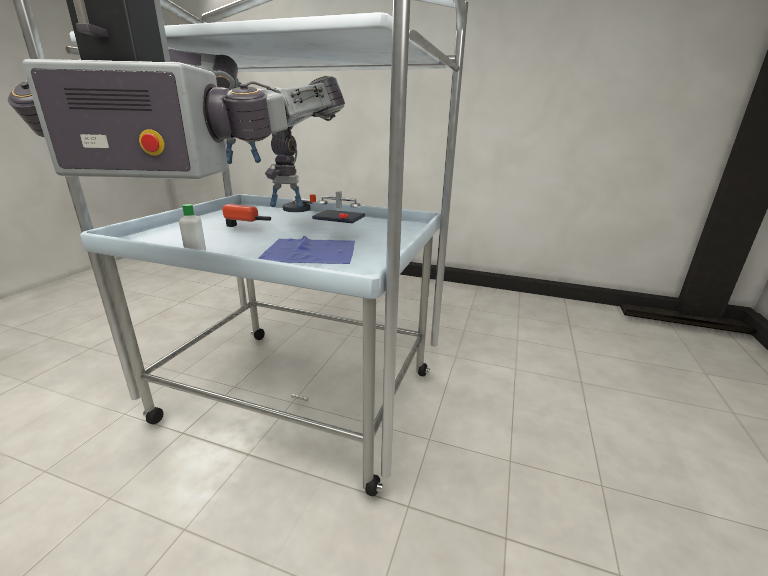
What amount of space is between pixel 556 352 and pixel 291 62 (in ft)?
6.02

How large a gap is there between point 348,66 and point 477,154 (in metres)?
1.46

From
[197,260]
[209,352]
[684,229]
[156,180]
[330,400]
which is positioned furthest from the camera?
[156,180]

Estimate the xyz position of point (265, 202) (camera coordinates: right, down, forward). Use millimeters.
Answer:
(-561, -405, 1828)

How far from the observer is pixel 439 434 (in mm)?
1510

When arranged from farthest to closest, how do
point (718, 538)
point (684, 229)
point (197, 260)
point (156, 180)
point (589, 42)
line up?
1. point (156, 180)
2. point (684, 229)
3. point (589, 42)
4. point (718, 538)
5. point (197, 260)

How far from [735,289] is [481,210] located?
1.65 meters

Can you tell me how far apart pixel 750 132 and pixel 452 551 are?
253.1 cm

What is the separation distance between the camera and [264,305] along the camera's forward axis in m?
2.01

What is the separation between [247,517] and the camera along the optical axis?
118.0 centimetres

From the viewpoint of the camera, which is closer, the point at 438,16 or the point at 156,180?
the point at 438,16

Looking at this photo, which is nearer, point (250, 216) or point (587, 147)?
point (250, 216)

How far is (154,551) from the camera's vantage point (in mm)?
1082

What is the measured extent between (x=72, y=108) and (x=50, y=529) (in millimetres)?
1187

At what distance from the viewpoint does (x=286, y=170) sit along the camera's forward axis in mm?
1185

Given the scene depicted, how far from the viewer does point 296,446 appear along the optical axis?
1.44 m

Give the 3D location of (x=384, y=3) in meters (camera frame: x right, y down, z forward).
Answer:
(0.003, -1.828, 2.480)

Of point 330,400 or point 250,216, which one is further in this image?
point 330,400

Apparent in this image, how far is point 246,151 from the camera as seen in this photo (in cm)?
320.5

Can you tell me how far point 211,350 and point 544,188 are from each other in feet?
7.47

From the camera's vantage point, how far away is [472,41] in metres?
2.40

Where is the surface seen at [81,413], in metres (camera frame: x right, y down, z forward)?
(-1.232, 0.511, 1.572)

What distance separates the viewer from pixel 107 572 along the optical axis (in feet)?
3.38
